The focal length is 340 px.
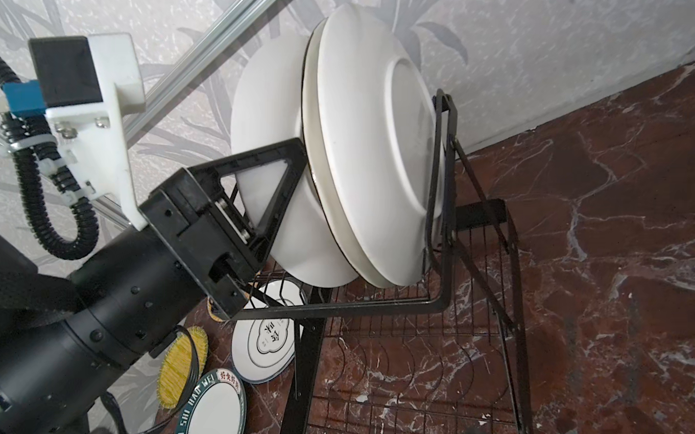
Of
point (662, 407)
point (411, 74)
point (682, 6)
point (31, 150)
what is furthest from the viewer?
point (682, 6)

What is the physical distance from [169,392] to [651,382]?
79.7cm

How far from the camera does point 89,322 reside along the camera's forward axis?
140 mm

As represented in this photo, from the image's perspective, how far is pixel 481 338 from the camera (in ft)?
1.538

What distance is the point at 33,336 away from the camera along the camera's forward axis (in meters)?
0.132

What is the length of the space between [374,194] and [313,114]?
57 mm

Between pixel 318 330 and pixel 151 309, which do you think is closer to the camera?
pixel 151 309

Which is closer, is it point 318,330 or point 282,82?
point 282,82

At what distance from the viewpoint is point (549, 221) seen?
511 millimetres

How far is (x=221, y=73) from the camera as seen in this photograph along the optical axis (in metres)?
0.582

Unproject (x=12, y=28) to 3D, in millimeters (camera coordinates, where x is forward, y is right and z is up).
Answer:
(515, -569, 303)

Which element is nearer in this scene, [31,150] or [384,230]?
[31,150]

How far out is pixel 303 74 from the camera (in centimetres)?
21.9

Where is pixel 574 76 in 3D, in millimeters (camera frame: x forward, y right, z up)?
(596, 323, 189)

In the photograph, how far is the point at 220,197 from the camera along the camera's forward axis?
179 millimetres

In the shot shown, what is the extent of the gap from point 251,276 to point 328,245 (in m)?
0.068

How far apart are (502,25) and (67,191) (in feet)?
1.872

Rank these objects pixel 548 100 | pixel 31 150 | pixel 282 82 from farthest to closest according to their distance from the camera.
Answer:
pixel 548 100 → pixel 282 82 → pixel 31 150

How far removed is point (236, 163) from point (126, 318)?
0.315ft

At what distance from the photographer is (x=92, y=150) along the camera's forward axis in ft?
0.506

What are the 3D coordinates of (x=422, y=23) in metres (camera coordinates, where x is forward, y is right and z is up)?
(0.538, 0.098, 0.253)

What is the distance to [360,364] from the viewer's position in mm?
530
